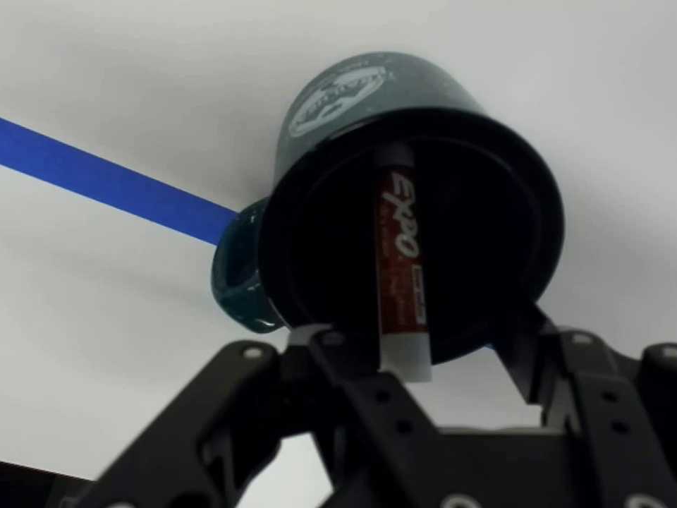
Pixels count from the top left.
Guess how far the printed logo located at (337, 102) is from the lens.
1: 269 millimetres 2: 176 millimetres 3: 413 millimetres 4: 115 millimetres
2: 176 millimetres
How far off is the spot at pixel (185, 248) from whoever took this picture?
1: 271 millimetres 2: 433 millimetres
1: 271 millimetres
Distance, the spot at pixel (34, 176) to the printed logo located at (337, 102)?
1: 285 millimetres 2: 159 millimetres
2: 159 millimetres
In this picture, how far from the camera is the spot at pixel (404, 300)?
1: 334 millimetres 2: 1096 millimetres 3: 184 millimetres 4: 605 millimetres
3: 184 millimetres
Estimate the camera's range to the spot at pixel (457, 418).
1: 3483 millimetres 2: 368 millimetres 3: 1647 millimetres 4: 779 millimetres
2: 368 millimetres
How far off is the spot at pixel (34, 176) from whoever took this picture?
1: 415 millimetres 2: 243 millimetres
2: 243 millimetres
